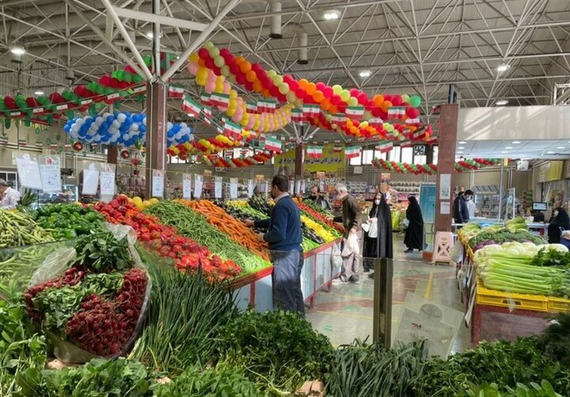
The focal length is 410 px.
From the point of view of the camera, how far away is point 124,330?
6.49ft

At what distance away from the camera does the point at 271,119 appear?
10.1 metres

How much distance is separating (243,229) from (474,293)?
2.84m

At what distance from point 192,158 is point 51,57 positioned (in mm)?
8533

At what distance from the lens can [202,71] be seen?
7.28 meters

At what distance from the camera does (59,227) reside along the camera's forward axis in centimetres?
313

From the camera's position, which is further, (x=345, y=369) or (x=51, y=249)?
(x=51, y=249)

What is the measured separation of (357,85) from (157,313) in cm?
1639

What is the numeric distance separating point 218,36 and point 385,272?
12.5m

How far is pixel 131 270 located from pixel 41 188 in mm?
2296

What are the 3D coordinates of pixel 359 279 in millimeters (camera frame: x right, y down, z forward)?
(500, 540, 2764)

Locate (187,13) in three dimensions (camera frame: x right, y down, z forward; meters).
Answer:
(-3.03, -5.71, 12.79)

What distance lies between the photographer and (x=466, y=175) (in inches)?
1099

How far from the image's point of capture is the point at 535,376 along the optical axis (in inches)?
60.5

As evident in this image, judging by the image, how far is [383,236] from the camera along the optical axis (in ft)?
26.2

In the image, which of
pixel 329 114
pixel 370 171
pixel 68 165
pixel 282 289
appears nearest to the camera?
pixel 282 289

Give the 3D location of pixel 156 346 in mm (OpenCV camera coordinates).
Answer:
(-612, 705, 1967)

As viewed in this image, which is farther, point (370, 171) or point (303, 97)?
point (370, 171)

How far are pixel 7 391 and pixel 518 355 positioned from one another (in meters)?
2.00

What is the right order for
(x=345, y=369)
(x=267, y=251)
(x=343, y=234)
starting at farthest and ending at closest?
(x=343, y=234) → (x=267, y=251) → (x=345, y=369)

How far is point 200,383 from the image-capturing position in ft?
4.82

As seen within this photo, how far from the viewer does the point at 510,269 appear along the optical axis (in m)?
3.33
